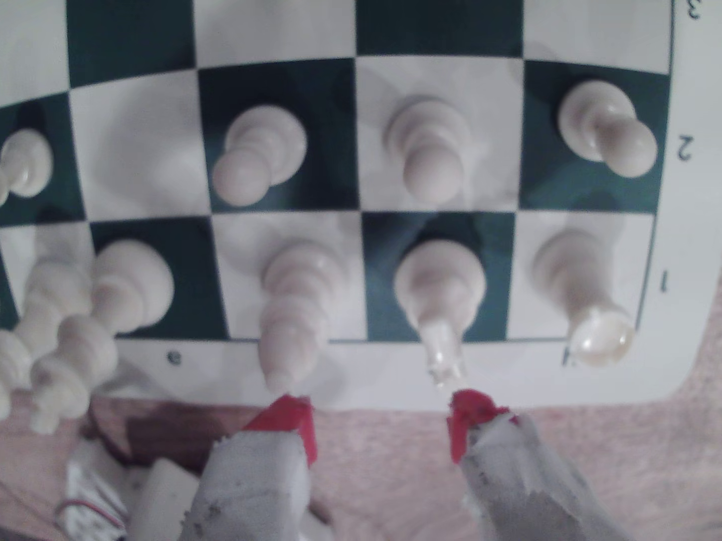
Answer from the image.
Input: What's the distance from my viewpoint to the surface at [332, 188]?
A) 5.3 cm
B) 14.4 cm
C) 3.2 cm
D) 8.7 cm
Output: B
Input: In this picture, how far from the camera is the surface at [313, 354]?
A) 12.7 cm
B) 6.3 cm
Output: A
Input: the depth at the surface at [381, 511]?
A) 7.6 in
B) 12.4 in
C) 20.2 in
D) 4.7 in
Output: A
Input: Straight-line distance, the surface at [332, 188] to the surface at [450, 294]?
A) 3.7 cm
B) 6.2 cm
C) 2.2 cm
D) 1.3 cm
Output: A
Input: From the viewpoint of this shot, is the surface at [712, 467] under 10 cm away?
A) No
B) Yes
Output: A
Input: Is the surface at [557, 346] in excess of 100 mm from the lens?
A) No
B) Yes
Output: B
